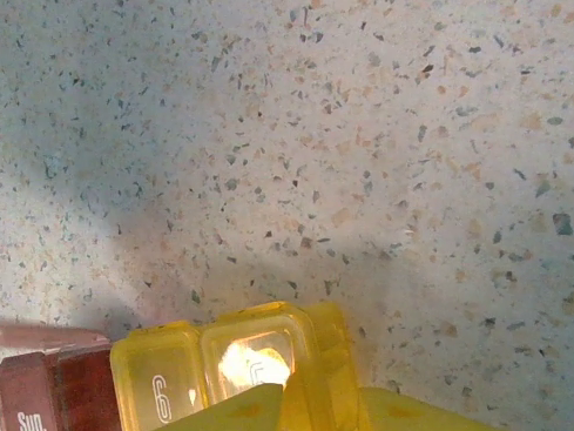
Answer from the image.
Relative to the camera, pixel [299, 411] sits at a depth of 9 cm.
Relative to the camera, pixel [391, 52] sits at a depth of 11 cm.
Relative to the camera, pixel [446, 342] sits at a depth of 10 cm.
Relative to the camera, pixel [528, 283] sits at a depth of 9 cm.
